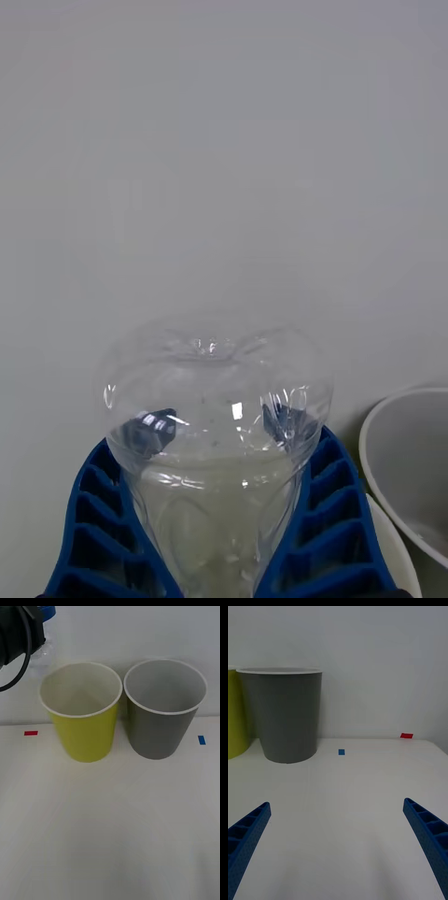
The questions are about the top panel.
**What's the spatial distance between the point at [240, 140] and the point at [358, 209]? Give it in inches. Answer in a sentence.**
distance from the point at [240, 140] to the point at [358, 209] is roughly 4.7 inches

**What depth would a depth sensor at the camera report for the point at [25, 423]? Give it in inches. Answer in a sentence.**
The range from the camera to the point at [25, 423] is 10.6 inches.

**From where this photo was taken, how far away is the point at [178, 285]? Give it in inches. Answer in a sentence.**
The camera is separated from the point at [178, 285] by 10.9 inches.

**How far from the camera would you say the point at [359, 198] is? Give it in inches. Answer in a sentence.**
The z-distance from the camera to the point at [359, 198] is 12.2 inches.

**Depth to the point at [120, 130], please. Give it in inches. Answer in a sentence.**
The picture puts the point at [120, 130] at a depth of 9.3 inches.

